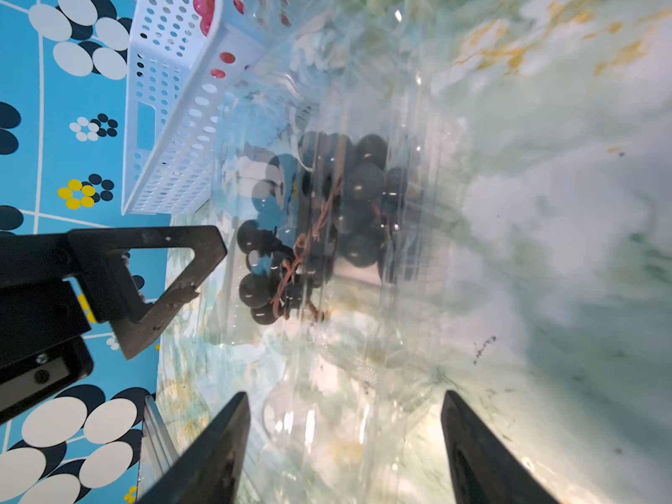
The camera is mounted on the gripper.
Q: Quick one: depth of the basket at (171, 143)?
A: 23.1 centimetres
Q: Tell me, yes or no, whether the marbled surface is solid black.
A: No, it is a mix of pale, green and golden tones.
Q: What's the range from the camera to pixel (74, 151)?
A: 46.4 centimetres
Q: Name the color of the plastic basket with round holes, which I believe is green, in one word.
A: White
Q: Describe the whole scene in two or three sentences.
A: A clear plastic container or package holding dark round beads and a brown cord rests on a marbled surface with green and golden tones. Behind it are a white perforated basket with some red items and a bright blue surface with a pattern of black, white and yellow shapes. Black parts of a gripper reach in from the left and bottom of the view.
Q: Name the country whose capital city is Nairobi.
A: Nairobi is the capital of Kenya.
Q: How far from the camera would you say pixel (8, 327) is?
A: 11.6 centimetres
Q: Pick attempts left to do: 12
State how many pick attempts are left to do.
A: 12 pick attempts
